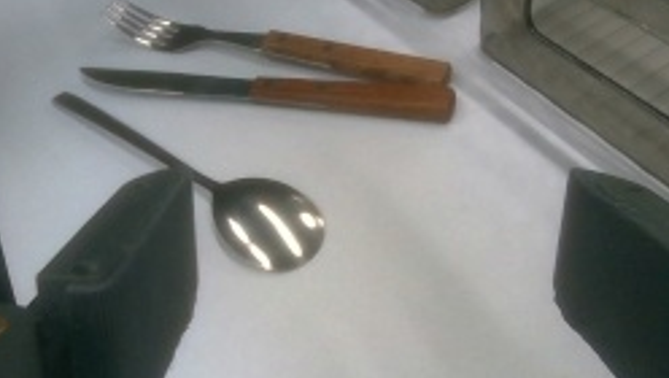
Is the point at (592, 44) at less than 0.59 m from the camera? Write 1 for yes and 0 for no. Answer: 1
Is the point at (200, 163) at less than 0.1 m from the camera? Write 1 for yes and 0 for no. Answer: 0
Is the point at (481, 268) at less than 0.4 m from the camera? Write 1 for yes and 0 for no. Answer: 1
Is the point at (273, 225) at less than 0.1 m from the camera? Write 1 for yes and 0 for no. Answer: 0
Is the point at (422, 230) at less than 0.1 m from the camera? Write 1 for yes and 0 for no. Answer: 0
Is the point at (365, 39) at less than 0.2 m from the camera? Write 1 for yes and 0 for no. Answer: 0
